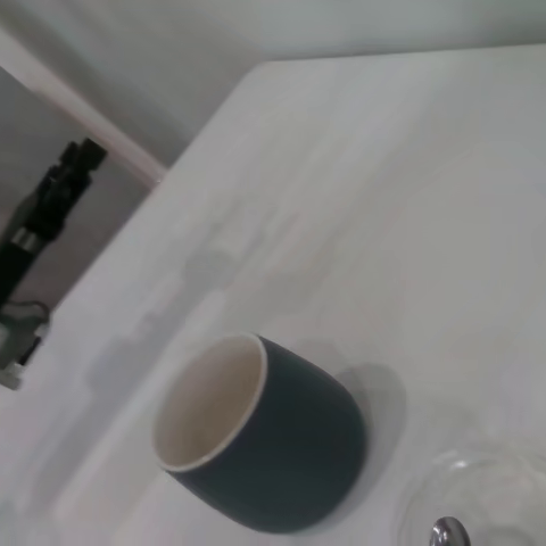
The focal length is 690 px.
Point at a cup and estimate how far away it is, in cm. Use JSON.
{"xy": [257, 432], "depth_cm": 31.5}
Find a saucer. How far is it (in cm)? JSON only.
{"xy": [513, 479], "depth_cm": 30.6}
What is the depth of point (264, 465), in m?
0.322
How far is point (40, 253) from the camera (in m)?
0.496
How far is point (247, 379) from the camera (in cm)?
36.9
